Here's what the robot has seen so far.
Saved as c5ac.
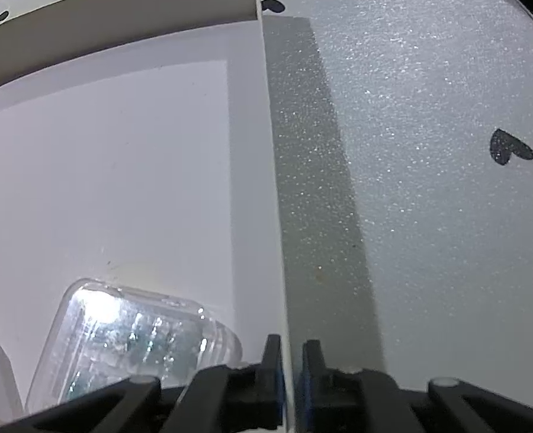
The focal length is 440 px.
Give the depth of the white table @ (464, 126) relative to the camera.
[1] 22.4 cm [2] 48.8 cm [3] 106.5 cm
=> 1
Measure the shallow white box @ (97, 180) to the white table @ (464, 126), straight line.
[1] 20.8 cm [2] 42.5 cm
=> 1
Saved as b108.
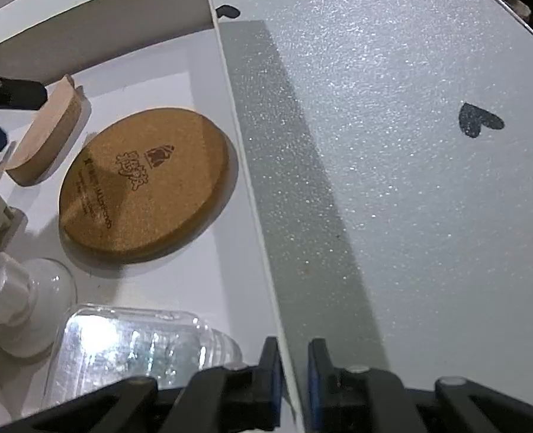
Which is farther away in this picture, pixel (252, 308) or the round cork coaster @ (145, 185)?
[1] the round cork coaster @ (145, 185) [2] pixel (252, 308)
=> 1
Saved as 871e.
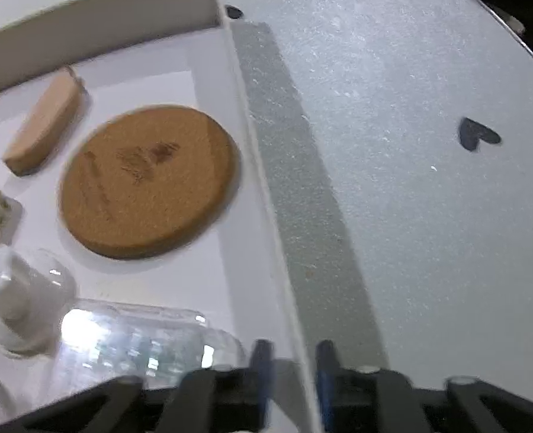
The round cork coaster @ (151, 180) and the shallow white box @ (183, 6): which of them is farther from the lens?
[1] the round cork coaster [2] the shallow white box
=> 2
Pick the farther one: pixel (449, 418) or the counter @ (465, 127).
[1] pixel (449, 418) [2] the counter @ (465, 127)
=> 2
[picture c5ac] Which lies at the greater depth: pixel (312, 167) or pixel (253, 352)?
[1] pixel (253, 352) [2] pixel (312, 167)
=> 2
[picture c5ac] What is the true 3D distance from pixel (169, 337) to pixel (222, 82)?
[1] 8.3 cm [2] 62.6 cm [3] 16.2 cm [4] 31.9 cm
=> 3
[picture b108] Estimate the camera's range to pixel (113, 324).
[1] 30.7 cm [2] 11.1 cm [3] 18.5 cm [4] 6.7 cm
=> 3
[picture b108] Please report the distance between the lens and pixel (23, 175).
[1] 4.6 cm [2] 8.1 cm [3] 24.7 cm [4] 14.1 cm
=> 3
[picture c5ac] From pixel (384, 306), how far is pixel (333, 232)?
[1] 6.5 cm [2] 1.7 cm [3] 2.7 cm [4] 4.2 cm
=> 4
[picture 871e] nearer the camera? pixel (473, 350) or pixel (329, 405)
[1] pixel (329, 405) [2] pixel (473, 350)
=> 1
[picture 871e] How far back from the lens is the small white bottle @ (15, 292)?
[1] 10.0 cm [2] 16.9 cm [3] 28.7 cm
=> 2
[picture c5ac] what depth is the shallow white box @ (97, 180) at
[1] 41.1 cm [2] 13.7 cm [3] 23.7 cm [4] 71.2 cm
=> 3
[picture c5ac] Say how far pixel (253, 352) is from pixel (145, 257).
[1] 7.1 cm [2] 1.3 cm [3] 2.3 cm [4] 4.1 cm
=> 1
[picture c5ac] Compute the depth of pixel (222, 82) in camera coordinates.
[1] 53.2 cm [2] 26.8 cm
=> 2
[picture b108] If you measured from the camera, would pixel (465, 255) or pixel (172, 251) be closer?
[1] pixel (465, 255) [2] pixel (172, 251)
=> 1
